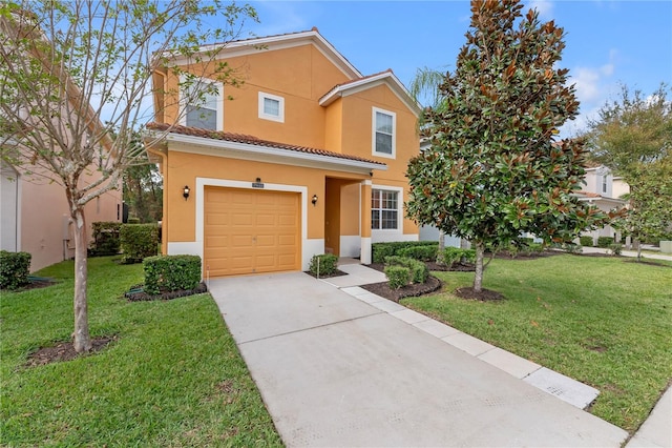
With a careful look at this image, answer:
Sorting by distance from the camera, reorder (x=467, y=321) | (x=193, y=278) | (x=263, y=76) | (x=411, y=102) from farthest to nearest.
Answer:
1. (x=411, y=102)
2. (x=263, y=76)
3. (x=193, y=278)
4. (x=467, y=321)

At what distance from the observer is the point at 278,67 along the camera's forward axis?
36.2 ft

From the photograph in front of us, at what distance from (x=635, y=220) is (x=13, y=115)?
19871 millimetres

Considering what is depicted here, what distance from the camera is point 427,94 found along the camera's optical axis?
33.0ft

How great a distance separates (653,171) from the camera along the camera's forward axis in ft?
43.0

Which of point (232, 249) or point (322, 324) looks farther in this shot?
point (232, 249)

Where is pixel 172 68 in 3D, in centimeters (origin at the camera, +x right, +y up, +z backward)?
(-265, 252, -460)

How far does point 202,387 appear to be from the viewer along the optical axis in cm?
310

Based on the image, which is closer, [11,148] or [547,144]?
[11,148]

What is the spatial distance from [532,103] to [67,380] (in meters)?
8.46

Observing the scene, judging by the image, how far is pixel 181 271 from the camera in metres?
6.58

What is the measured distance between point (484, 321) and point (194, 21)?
715 cm

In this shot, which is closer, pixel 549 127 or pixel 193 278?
pixel 549 127

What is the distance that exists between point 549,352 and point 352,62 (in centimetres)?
1299

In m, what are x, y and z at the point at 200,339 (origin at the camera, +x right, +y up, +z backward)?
(-2.05, -1.73, -4.27)

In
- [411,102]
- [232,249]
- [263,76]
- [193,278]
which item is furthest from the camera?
[411,102]

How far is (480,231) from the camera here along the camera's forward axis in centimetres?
619

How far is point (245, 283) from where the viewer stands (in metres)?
7.51

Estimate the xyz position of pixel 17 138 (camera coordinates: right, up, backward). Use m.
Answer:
(-4.42, 1.19, -3.93)

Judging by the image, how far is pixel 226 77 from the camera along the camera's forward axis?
470cm

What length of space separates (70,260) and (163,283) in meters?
9.14

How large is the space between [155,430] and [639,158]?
26.2 m

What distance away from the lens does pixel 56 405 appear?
2799 mm
